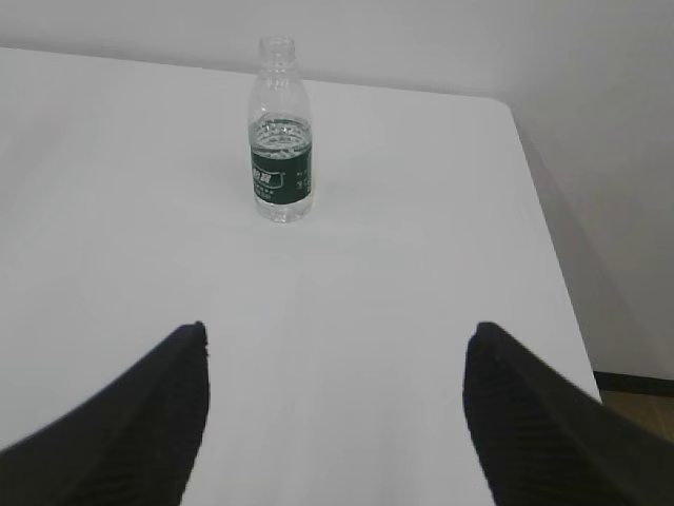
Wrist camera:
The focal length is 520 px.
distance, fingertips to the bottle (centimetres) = 36.1
